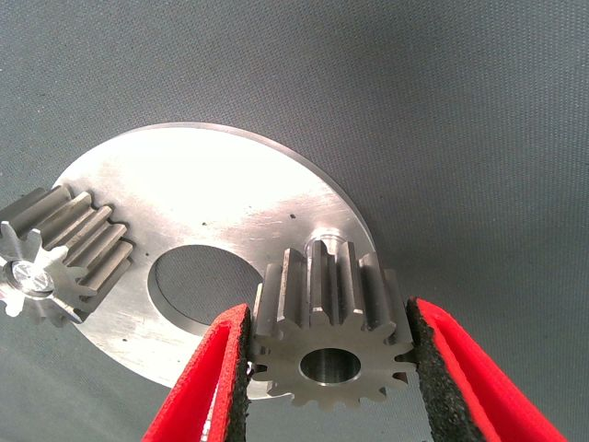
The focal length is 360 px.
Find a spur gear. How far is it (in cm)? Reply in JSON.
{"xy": [64, 255], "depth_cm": 10.2}
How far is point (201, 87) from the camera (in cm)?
10.8
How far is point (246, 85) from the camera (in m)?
0.106
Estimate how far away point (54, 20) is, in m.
0.102
